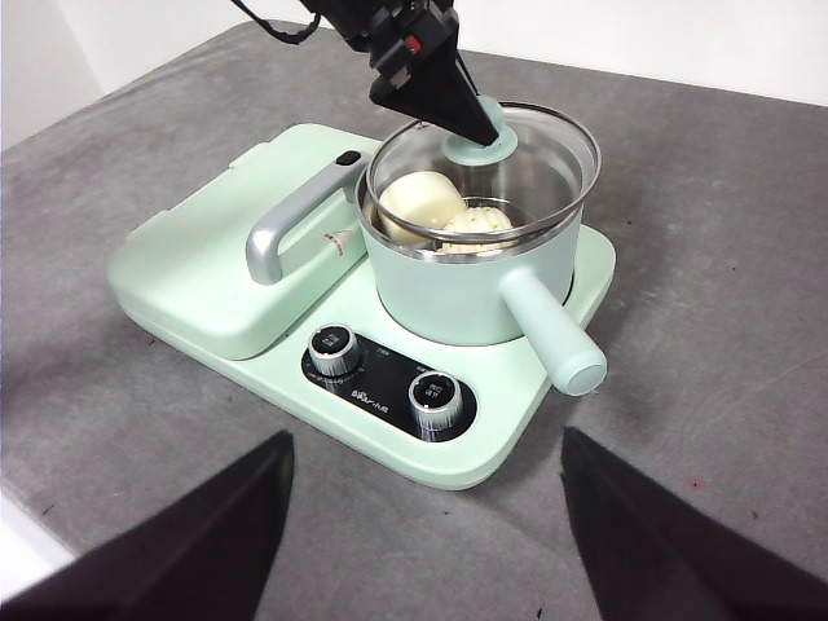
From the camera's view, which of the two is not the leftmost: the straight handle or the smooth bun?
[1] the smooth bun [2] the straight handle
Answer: 2
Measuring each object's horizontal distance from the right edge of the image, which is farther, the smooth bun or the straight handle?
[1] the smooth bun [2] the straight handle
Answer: 1
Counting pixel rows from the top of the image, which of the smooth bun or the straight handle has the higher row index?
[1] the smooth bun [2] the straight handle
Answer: 2
